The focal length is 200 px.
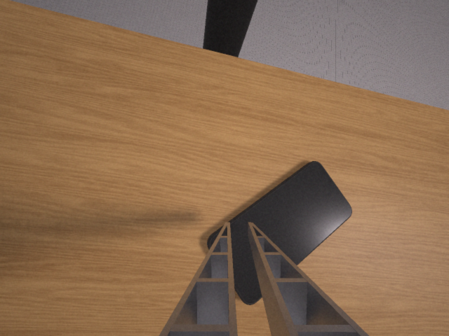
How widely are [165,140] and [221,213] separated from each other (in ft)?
0.286

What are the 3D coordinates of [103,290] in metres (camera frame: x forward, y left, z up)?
(0.157, 0.095, -0.097)

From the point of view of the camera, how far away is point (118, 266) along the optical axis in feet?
0.532

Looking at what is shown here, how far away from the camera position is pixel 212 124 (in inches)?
7.92

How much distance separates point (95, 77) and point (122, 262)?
170mm

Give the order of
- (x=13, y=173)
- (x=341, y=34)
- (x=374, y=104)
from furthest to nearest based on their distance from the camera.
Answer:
(x=341, y=34), (x=374, y=104), (x=13, y=173)

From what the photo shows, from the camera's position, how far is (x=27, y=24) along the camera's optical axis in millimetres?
186

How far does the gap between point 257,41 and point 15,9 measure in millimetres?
1485

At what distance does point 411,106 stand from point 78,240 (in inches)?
15.54

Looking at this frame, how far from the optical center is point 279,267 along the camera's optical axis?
3.91 inches

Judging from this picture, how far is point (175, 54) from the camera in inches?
8.20

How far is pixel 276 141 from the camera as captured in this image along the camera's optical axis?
0.211m

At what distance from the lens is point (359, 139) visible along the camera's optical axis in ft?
0.760

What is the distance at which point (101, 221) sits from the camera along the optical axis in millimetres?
166

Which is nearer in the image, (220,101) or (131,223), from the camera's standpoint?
(131,223)

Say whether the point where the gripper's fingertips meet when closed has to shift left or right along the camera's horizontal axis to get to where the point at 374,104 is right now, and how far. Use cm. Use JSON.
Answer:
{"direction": "right", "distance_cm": 17.3}

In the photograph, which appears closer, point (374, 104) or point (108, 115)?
point (108, 115)

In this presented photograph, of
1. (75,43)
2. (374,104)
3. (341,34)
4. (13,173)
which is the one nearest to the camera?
(13,173)

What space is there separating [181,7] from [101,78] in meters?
1.520

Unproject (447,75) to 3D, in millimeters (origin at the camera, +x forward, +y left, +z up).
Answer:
(1699, -1902, 791)

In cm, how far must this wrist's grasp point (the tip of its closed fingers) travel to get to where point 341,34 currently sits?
199.5

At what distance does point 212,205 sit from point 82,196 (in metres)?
0.110

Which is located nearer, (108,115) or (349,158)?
(108,115)

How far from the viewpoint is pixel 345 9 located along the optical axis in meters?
1.619

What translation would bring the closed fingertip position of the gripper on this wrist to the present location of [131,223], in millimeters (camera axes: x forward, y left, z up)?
(18, 90, -1)

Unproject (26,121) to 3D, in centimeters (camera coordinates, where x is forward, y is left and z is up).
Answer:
(17.0, 16.9, 4.0)
